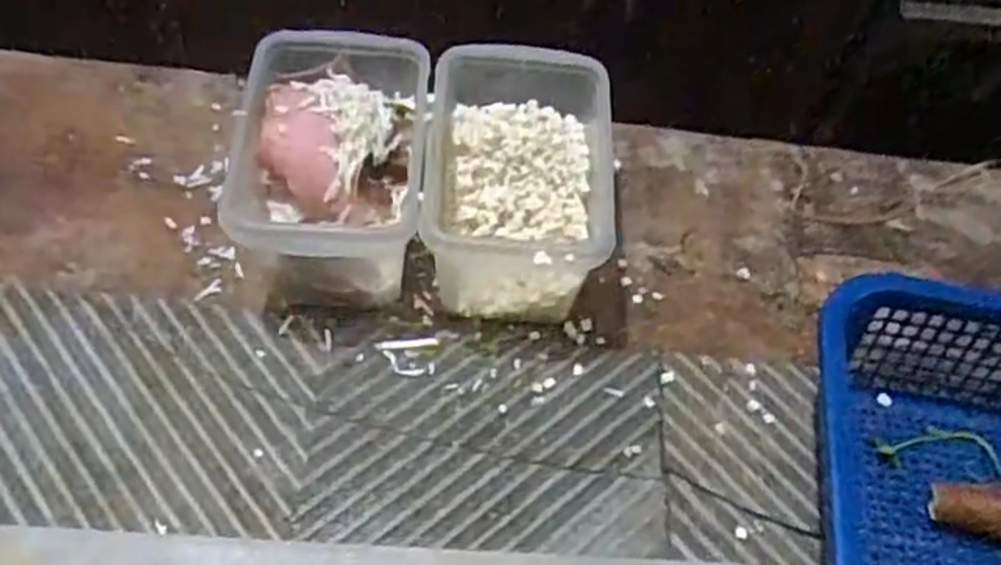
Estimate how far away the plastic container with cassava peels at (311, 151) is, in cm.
54.0
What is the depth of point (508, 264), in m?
0.497
